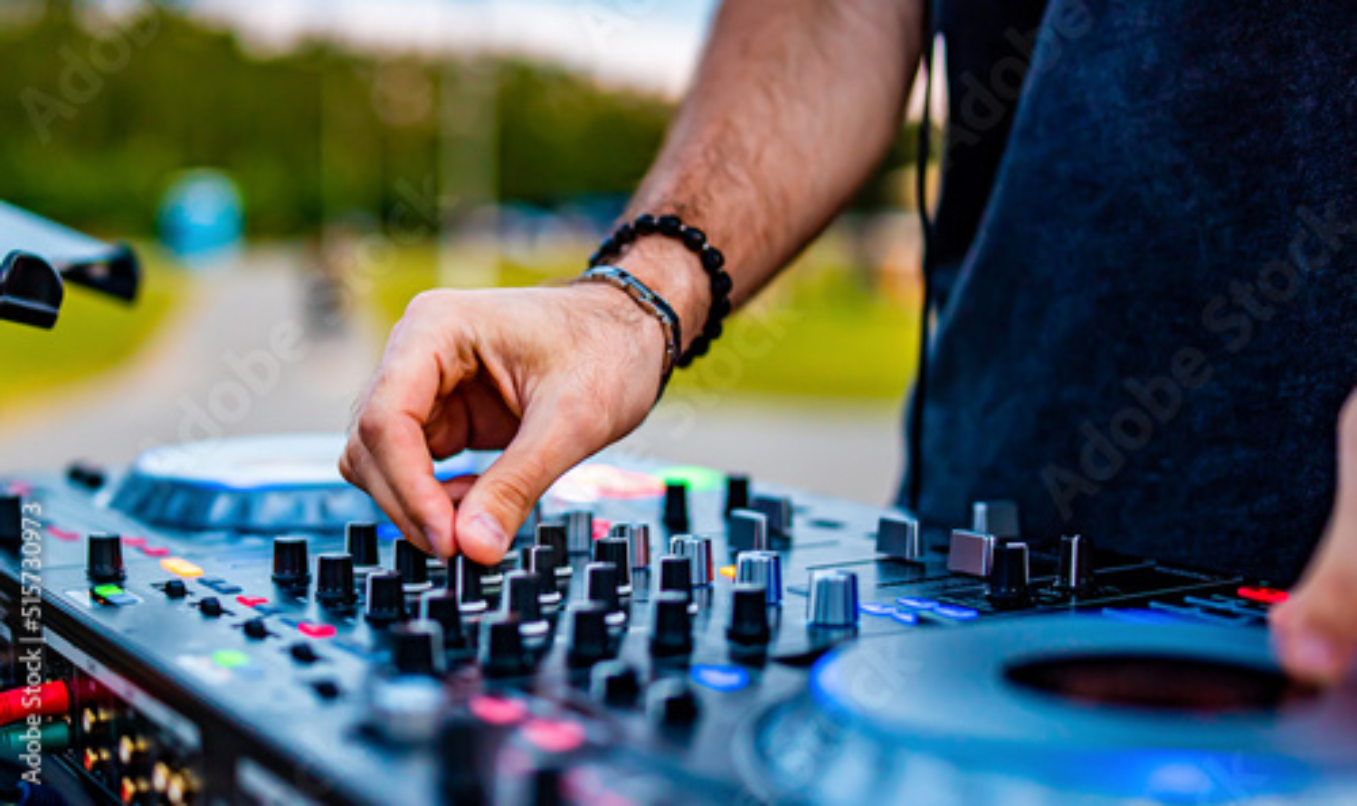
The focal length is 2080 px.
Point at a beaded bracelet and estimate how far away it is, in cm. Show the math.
Position in the image: (693, 248)
Opposite edges: (636, 218), (723, 327)
Apparent size = sqrt((723 - 636)^2 + (327 - 218)^2) = 139 px
Real size: about 6.2 cm
Distance = focal length * real size / apparent size = 2080 * 6.2 / 139 = 92.8 cm
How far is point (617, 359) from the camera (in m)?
0.849
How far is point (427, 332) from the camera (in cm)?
81.2
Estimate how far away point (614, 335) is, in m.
0.855
